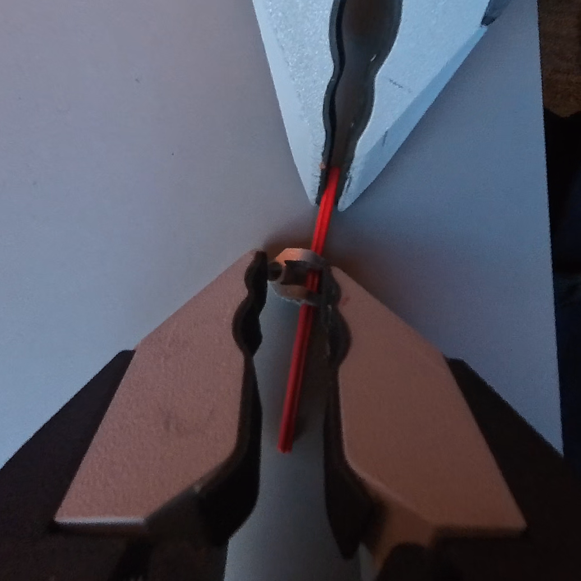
The point at [495, 301] is how far from the camera?
[1] 162 millimetres
[2] 285 millimetres
[3] 92 millimetres
[1] 162 millimetres
Tell me which of the point at [320, 363] and the point at [556, 230] sits nearer to the lens.
[1] the point at [320, 363]
[2] the point at [556, 230]
[1] the point at [320, 363]
camera to the point at [221, 172] distance pls
[1] 90 millimetres
[2] 158 millimetres
[2] 158 millimetres
Estimate the camera's range to the point at [19, 104].
[1] 223 millimetres
[2] 325 millimetres
[3] 153 millimetres
[3] 153 millimetres
Estimate the real-world distance between the point at [221, 172] and the point at [19, 104].
[1] 69 millimetres
[2] 12 millimetres
[3] 39 millimetres
[4] 22 millimetres
[1] 69 millimetres
Could you work out the distance between the point at [516, 186] and the point at [495, 301]?
[1] 46 millimetres
[2] 20 millimetres
[3] 30 millimetres
[4] 69 millimetres
[1] 46 millimetres
The point at [516, 186]: more than 400 millimetres from the lens or not?
[1] Yes
[2] No
[2] No
Report the depth value at the point at [254, 190].
[1] 295 millimetres
[2] 159 millimetres
[3] 548 millimetres
[2] 159 millimetres
